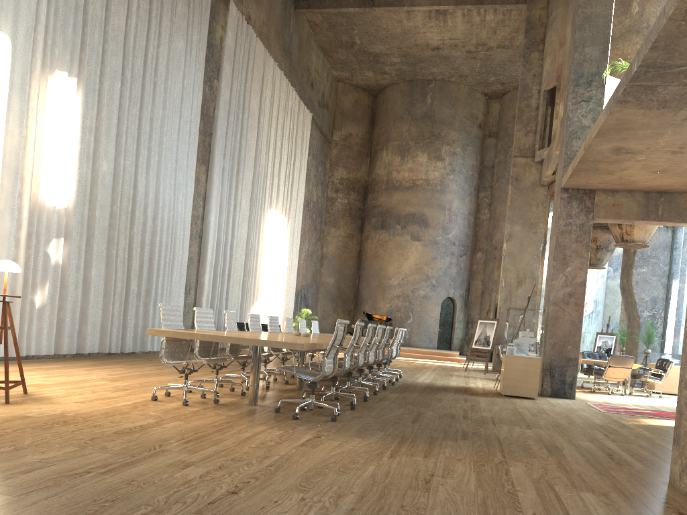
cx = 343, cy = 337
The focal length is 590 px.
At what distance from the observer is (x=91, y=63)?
965 centimetres

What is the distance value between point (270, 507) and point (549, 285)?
927 cm

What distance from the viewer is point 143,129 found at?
1120 centimetres

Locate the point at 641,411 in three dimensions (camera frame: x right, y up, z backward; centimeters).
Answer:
(488, -122, -966)

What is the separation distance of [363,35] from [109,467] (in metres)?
21.5

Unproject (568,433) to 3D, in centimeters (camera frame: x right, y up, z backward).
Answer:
(249, -106, -651)

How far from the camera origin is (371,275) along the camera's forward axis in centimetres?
2580

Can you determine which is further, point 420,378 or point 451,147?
point 451,147

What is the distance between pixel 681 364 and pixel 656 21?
10.7 feet

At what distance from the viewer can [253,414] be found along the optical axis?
5843mm

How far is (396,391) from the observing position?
9305 mm

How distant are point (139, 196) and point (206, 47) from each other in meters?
4.48

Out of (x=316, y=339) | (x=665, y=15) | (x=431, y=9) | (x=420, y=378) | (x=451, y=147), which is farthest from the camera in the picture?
(x=451, y=147)

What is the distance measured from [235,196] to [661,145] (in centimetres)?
1061

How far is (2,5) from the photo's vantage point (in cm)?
780

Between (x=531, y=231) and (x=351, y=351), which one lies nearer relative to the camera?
(x=351, y=351)

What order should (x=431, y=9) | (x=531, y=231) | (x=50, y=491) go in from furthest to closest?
(x=431, y=9) → (x=531, y=231) → (x=50, y=491)

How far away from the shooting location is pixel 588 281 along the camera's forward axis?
23.8 meters

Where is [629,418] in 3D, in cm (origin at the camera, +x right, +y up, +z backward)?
(417, -118, -859)

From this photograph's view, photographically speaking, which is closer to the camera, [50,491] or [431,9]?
[50,491]

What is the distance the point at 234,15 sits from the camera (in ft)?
48.0

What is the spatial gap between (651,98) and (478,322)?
10156 millimetres

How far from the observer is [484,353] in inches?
637
